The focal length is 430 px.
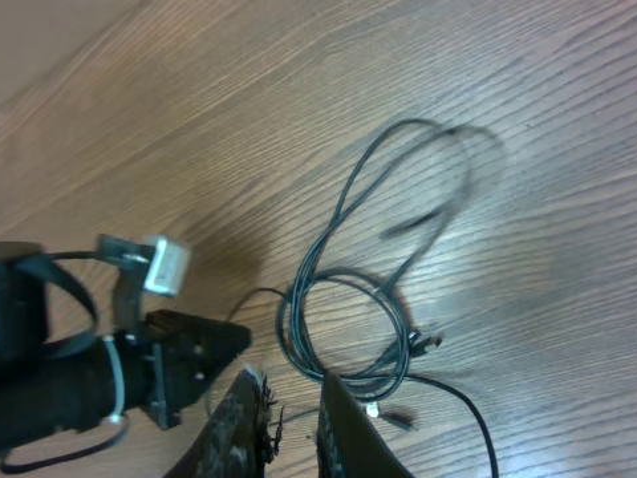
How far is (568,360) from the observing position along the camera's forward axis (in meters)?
0.362

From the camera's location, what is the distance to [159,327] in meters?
0.303

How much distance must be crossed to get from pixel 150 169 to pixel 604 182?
45.5 cm

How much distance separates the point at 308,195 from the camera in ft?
1.427

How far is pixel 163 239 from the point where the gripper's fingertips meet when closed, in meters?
0.246

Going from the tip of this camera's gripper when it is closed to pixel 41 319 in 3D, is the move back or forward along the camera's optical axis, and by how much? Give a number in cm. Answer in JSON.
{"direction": "forward", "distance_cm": 15.9}

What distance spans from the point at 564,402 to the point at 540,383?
23 millimetres

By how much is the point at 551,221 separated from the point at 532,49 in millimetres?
143

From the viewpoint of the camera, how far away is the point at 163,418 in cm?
28.7

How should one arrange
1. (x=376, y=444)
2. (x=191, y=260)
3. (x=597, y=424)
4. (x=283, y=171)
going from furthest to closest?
(x=191, y=260) > (x=283, y=171) > (x=597, y=424) > (x=376, y=444)

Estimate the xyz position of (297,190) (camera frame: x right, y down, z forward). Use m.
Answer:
(-0.021, -0.049, 0.439)

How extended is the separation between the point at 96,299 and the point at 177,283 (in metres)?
0.285

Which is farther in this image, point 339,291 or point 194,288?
point 194,288

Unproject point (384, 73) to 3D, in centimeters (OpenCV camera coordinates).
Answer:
(6.1, -15.5, 40.4)

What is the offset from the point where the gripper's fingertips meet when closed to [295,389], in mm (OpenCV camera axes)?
(-20, 123, 354)

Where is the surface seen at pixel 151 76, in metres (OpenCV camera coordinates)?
(-0.197, -0.192, 0.497)

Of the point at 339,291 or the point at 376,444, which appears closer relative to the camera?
the point at 376,444

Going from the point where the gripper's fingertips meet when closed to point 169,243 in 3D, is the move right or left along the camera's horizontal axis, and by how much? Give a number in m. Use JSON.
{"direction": "left", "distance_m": 0.106}

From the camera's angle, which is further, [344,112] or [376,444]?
[344,112]

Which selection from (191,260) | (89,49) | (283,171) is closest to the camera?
(283,171)

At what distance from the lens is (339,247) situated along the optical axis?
16.76 inches

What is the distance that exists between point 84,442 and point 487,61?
65.0 centimetres

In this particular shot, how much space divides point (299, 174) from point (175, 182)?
15.4 centimetres

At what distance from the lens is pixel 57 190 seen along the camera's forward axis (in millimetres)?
557

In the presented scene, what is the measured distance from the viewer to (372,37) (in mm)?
407

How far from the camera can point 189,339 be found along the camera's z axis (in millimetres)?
315

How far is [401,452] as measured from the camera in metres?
0.413
